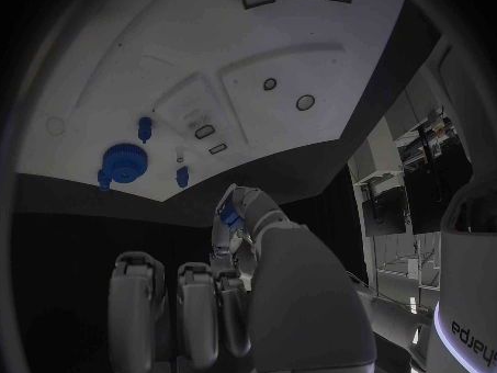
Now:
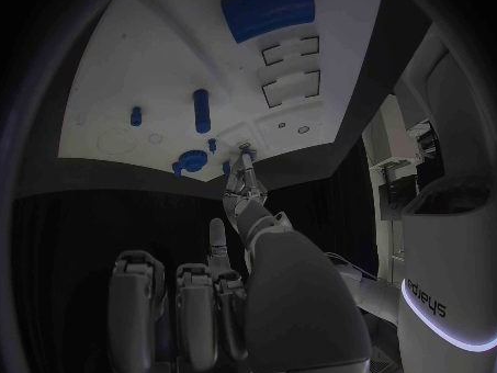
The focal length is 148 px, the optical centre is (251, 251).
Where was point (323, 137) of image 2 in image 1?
[326, 129]
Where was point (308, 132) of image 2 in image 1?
[312, 109]
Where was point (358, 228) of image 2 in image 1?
[345, 248]
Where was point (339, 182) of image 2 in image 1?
[323, 201]
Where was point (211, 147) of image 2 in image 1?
[142, 134]
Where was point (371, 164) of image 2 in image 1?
[354, 180]
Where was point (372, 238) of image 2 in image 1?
[360, 257]
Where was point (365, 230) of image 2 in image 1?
[353, 250]
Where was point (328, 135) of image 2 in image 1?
[335, 125]
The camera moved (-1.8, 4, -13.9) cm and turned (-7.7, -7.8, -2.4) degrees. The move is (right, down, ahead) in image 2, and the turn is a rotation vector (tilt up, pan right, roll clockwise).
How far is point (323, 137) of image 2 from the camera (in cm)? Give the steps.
Match in image 1: (326, 129)
Lens distortion: too large to triangulate
Depth ≈ 28.2 cm
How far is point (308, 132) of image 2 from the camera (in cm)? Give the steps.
Match in image 1: (312, 109)
Lens distortion: too large to triangulate
Depth ≈ 25.3 cm
